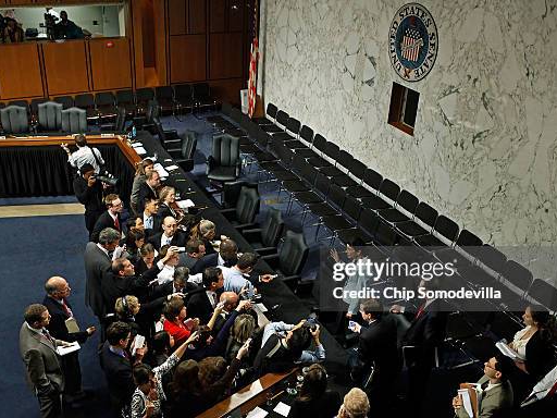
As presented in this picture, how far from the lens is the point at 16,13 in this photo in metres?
13.9

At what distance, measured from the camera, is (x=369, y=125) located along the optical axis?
35.2 feet

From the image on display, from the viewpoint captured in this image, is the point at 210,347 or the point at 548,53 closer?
the point at 210,347

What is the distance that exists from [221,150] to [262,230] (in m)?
2.71

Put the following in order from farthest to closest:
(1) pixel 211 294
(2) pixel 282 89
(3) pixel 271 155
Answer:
(2) pixel 282 89, (3) pixel 271 155, (1) pixel 211 294

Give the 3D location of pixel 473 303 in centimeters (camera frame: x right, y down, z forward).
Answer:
(248, 119, 771)

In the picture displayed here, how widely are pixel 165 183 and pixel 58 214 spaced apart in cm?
219

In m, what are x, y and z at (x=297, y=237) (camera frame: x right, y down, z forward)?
(0.24, 0.36, 7.56)

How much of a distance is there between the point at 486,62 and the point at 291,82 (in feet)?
18.3

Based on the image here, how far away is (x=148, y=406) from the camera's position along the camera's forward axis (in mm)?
4596

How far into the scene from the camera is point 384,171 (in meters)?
10.6

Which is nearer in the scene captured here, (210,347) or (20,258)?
(210,347)

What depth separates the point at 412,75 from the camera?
9.53m

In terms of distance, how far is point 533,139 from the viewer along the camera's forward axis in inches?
302

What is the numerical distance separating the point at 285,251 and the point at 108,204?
2307 mm

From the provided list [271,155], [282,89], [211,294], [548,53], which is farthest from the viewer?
[282,89]

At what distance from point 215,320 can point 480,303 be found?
3723 millimetres

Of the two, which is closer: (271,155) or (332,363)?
(332,363)

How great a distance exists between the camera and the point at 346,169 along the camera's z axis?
36.1ft

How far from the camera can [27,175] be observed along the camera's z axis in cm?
1059

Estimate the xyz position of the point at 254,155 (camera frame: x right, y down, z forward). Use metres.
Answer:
(-0.46, -1.02, 11.33)

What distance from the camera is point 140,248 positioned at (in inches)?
260

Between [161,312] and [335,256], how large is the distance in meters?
2.41
